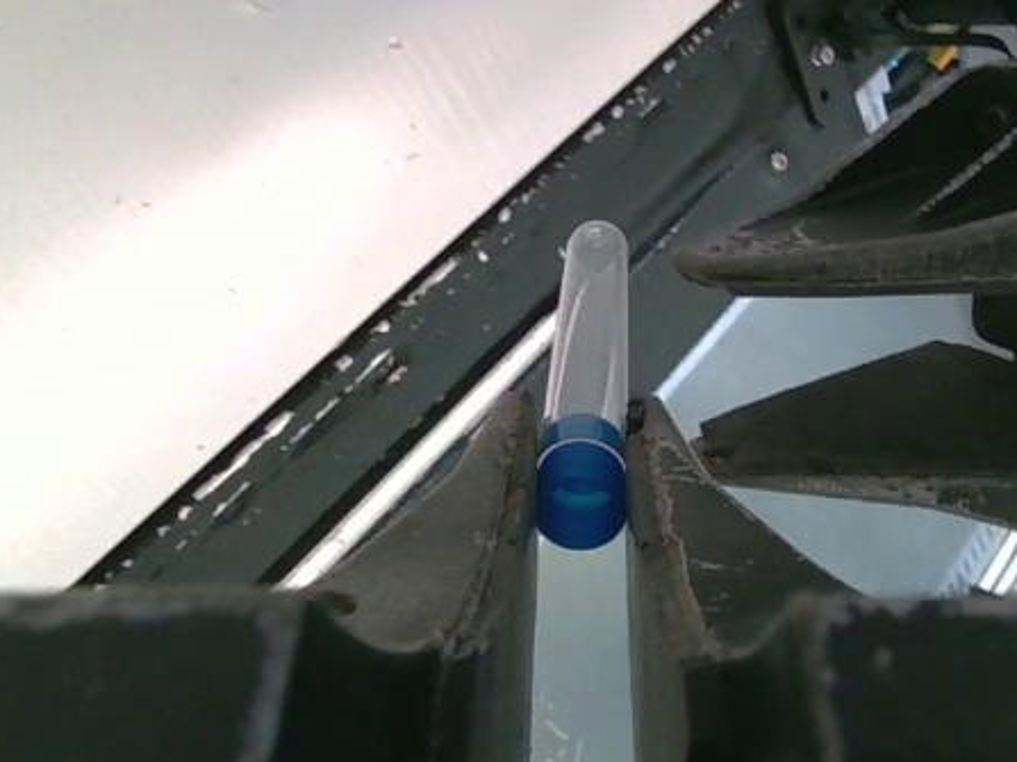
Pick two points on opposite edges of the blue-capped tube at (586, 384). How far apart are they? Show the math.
Physical span ≈ 1.2 cm
Edges: (548, 384), (626, 386)
Apparent span = √((626 − 548)² + (386 − 384)²) = 78 px
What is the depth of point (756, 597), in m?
0.074
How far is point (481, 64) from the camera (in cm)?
34.7
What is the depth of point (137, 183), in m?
0.278
